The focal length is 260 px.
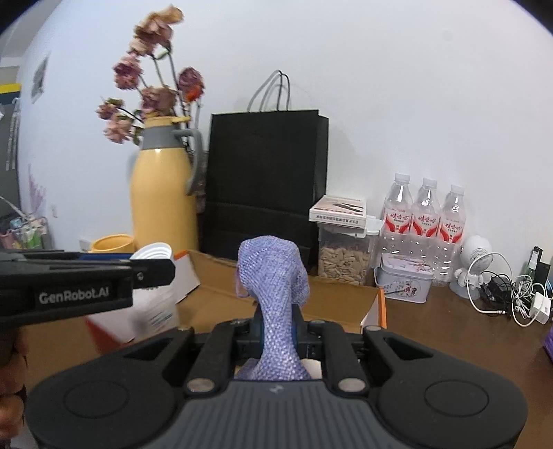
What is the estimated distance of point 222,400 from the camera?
0.05 m

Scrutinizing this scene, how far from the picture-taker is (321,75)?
475 mm

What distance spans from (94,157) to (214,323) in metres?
0.96

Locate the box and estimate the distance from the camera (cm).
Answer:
[339,297], 36.0 cm

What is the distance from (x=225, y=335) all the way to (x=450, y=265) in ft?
1.81

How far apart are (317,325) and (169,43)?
0.49 meters

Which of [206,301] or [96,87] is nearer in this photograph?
[206,301]

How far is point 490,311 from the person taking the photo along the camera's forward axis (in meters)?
0.38

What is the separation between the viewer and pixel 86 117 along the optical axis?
79.1 centimetres

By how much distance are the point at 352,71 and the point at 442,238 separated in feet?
1.34

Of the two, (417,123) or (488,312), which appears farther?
(417,123)

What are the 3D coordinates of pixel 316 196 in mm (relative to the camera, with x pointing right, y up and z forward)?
(72, 98, 472)

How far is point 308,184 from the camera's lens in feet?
1.49

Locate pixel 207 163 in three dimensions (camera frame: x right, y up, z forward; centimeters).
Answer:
(-15.6, 18.9, 53.5)

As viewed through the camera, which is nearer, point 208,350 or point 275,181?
point 208,350

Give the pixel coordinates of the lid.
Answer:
[152,254]

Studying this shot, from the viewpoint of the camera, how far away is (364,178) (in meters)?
0.53

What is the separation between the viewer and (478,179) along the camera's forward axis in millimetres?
421

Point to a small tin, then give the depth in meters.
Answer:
(404, 280), 0.425 meters

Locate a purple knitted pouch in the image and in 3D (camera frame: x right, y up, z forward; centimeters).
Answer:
(273,273), at (-0.2, -1.3, 13.4)

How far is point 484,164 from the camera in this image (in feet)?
1.32
